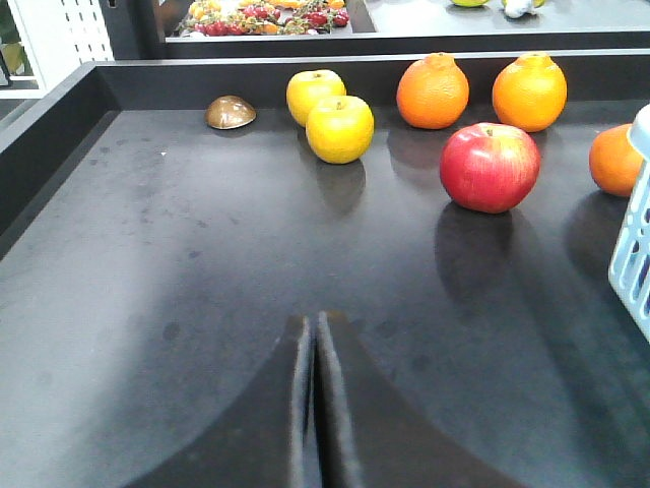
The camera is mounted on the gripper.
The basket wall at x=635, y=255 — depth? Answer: 0.383 m
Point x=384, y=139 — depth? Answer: 0.683 m
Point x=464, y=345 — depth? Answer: 0.385 m
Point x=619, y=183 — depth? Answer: 0.522 m
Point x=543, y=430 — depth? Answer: 0.324 m
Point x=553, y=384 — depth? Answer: 0.353 m
